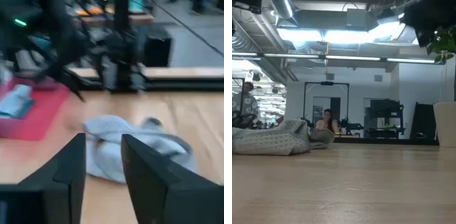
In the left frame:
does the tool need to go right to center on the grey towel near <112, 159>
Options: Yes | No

Yes

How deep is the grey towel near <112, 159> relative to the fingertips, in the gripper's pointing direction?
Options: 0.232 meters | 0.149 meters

0.232 meters

